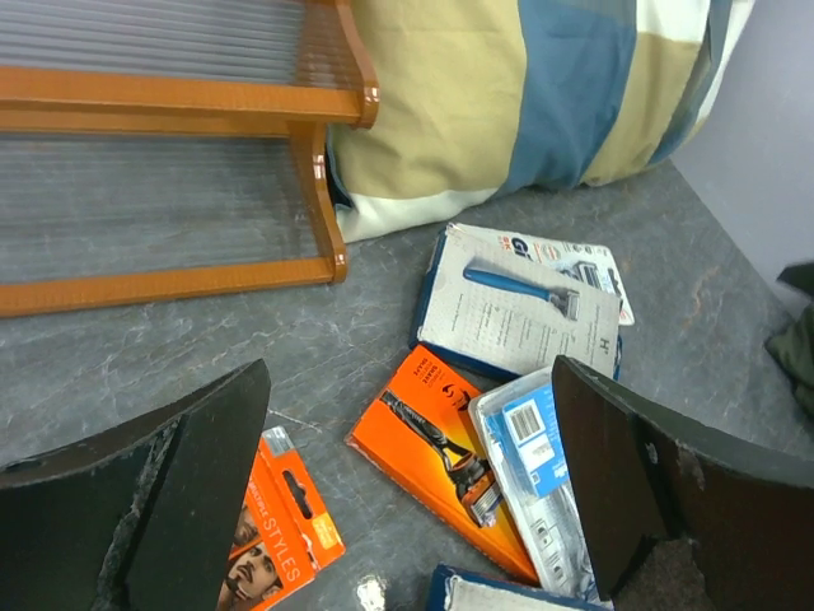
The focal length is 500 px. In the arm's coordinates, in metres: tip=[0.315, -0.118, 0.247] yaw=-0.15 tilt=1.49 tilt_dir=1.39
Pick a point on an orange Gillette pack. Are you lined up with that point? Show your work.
Orange Gillette pack: at (416, 433)
Spot straight below the gripper: (294, 519)
Offset right in the image ≈ 0.083 m
Offset up in the image ≈ 0.067 m
Image right, in the arm's axes = (cos(yaw), sin(yaw)) = (cos(-0.15), sin(-0.15)) = (0.989, -0.149)
Image up, in the arm's axes = (-sin(yaw), cos(yaw)) = (0.149, 0.989)
Move = offset right × image right + offset up × image up = 0.083 × (0.989, -0.149) + 0.067 × (0.149, 0.989) = (0.092, 0.054) m
New position = tip + move = (0.315, -0.118) + (0.092, 0.054) = (0.407, -0.064) m
Distance to move = √(0.092² + 0.054²) = 0.107 m
Lined up (within 0.02 m)? 0.107 ≥ 0.02, so no
